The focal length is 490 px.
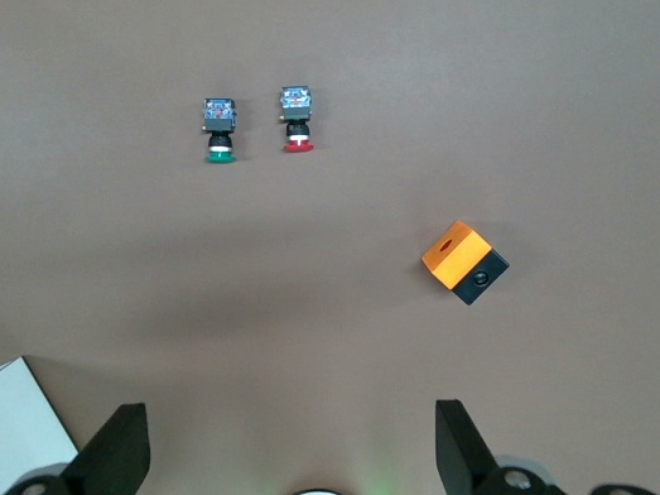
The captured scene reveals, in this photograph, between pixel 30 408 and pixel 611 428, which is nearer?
pixel 30 408

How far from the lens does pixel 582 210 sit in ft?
2.151

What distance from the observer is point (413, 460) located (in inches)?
29.45

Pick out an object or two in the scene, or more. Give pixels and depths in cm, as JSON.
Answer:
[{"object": "orange block", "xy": [465, 262], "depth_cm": 59.5}, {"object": "red button", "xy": [297, 116], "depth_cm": 60.9}, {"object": "green button", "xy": [221, 129], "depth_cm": 61.7}]

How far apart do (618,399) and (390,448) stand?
1.121ft

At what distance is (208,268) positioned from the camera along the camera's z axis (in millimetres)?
682

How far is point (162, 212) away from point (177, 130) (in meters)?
0.114

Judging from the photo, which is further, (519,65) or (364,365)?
(364,365)

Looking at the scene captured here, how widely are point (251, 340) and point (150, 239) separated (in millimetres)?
201

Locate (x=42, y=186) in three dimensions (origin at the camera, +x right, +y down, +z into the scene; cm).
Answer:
(-39.5, -8.4, 65.9)

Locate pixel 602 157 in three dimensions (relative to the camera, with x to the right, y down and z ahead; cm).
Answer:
(35.9, -11.9, 63.9)

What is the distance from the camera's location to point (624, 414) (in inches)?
28.54

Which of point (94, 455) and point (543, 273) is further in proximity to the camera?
point (543, 273)

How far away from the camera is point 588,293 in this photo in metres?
0.683

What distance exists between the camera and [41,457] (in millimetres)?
659

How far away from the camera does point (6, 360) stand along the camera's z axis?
717mm

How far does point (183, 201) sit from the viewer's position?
66.1cm

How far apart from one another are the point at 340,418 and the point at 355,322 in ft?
0.504
